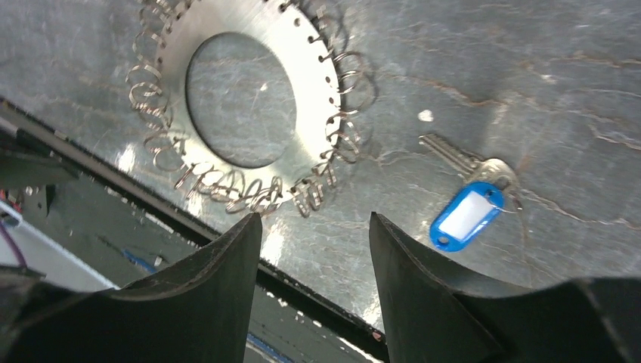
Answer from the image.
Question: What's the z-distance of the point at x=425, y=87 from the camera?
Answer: It's about 167 mm away.

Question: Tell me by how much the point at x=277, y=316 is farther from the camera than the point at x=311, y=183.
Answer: My estimate is 56 mm.

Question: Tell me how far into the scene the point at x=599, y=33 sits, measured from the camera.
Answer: About 135 mm.

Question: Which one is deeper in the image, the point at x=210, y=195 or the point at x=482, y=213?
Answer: The point at x=210, y=195 is the farther one.

